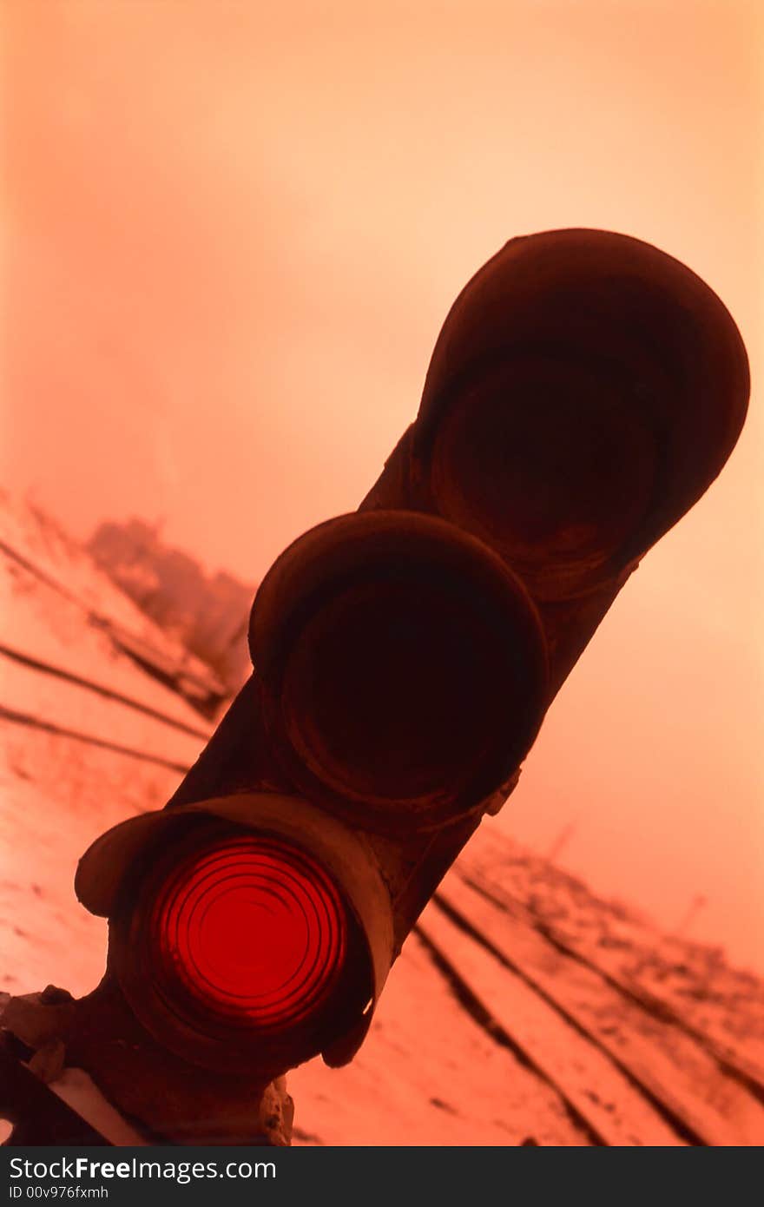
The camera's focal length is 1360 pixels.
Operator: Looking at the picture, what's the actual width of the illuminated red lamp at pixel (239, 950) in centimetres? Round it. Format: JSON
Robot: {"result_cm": 22}
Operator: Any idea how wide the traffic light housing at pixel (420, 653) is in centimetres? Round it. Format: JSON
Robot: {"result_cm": 27}
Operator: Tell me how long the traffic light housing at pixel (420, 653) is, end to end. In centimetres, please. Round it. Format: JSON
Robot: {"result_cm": 81}
